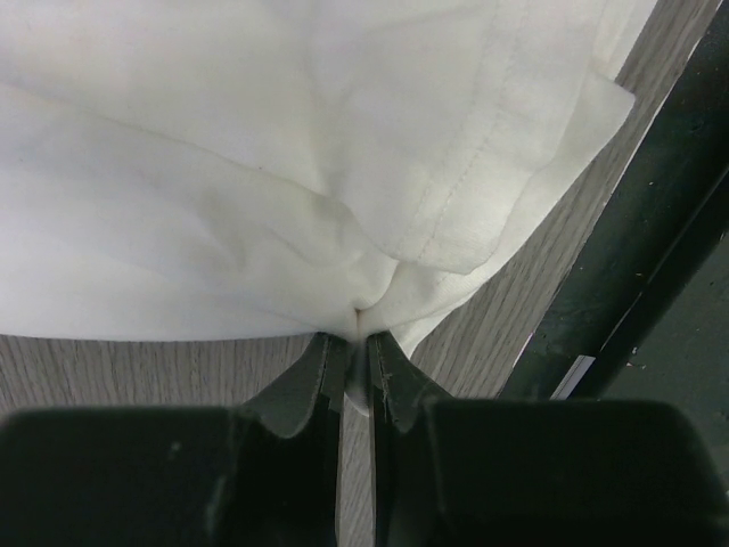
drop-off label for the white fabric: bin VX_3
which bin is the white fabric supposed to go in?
it should go in bin VX_3.
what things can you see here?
a white piece of fabric, a grey wood-grain surface, a black gripper and a dark edge or strip off to the right.
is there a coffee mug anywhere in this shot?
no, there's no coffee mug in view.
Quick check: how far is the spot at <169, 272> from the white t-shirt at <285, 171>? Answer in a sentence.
Going straight from the spot at <169, 272> to the white t-shirt at <285, 171> covers 0.05 m.
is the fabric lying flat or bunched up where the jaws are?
it's bunched up and pinched between the jaws.
